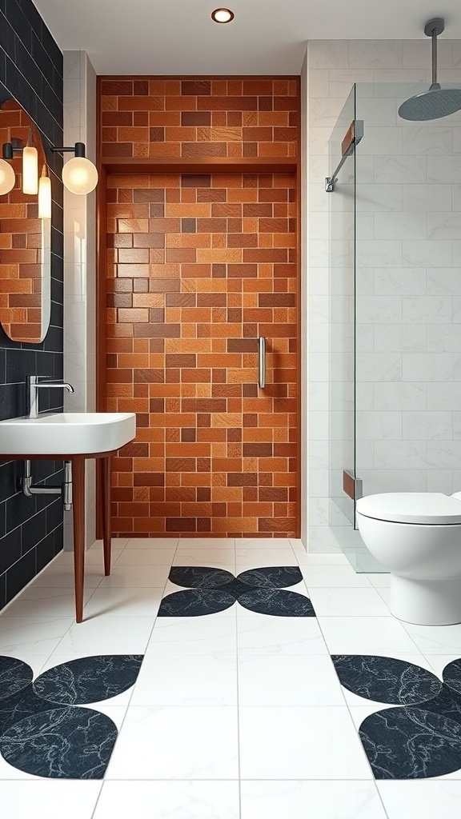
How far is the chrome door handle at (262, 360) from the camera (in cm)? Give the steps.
Endpoints: (262, 336), (261, 389)
True span ≈ 30.5 cm
Span in the image = sqrt((262 - 261)^2 + (389 - 336)^2) = 53 px
Focal length ≈ 660 px
Distance = focal length * true span / span in the image = 660 * 30.5 / 53 = 379.8 cm
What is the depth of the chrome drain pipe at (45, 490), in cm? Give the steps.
Endpoints: (65, 461), (65, 510)
True span ≈ 20.9 cm
Span in the image = 510 - 461 = 49 px
Distance = focal length * true span / span in the image = 660 * 20.9 / 49 = 281.5 cm
